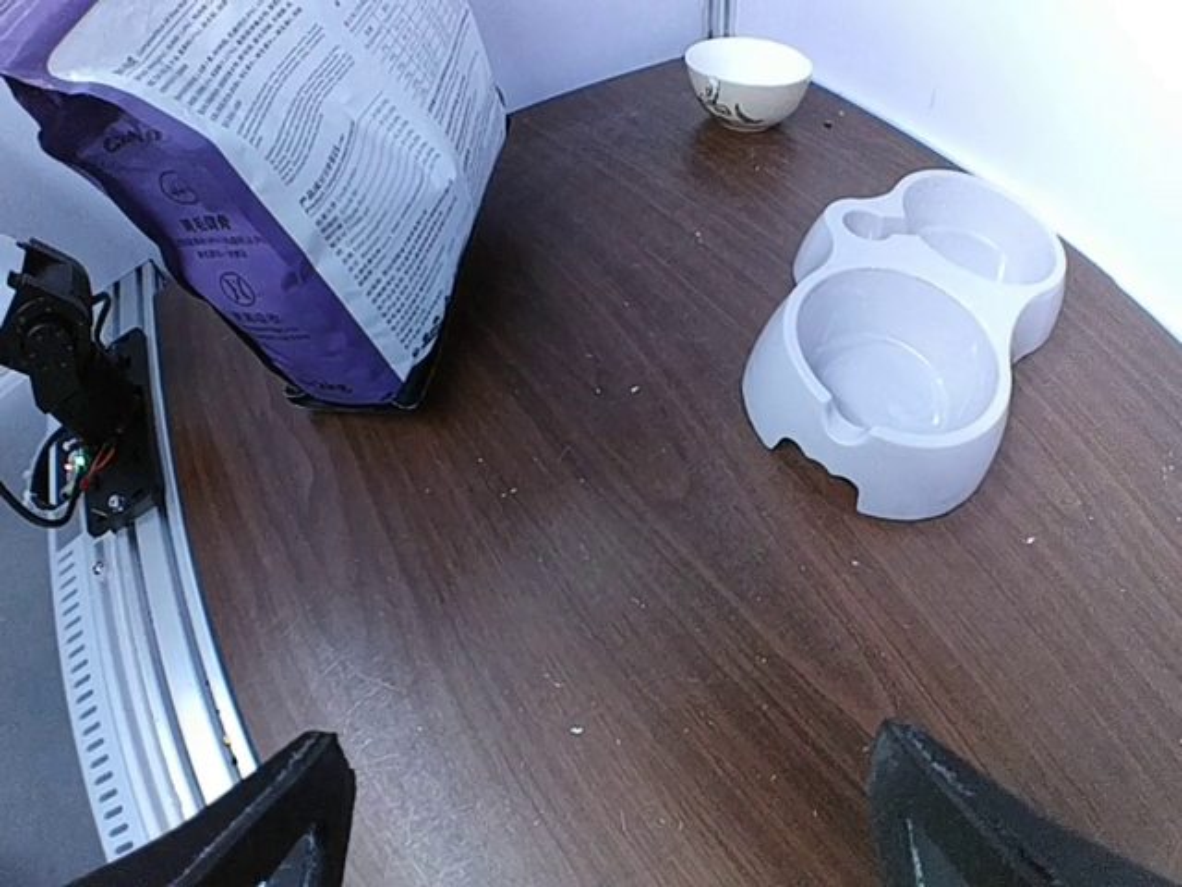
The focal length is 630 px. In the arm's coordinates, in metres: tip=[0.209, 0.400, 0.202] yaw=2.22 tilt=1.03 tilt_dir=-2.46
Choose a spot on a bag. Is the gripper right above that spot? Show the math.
Bag: pixel (301, 148)
Going straight down, the gripper lands at: (638, 807)
Offset right in the picture ≈ -0.124 m
Offset up in the picture ≈ 0.219 m
Picture right, in the arm's axes = (cos(yaw), sin(yaw)) = (cos(2.22), sin(2.22)) = (-0.605, 0.797)
Picture up, in the arm's axes = (-sin(yaw), cos(yaw)) = (-0.797, -0.605)
Move = offset right × picture right + offset up × picture up = -0.124 × (-0.605, 0.797) + 0.219 × (-0.797, -0.605) = (-0.100, -0.231) m
Target = tip + move = (0.209, 0.400) + (-0.100, -0.231) = (0.109, 0.169) m
Distance to move = √((-0.100)² + (-0.231)²) = 0.252 m
Lined up (within 0.02 m)? 0.252 ≥ 0.02, so no
